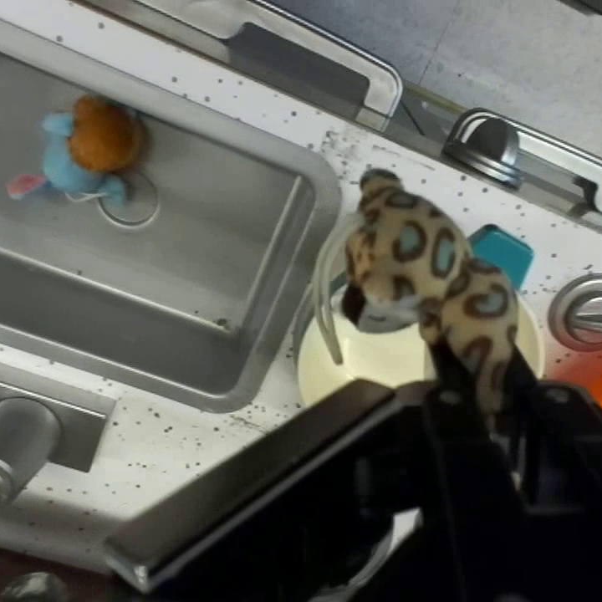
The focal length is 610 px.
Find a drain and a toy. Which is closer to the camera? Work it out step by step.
Drain: pixel (133, 211), depth ≈ 41.9 cm
Toy: pixel (92, 132), depth ≈ 35.7 cm
Compare the depths: 35.7 < 41.9
Closer to the camera: toy
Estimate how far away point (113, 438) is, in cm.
41.9
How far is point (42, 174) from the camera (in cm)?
40.7
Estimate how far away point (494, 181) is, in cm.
36.4
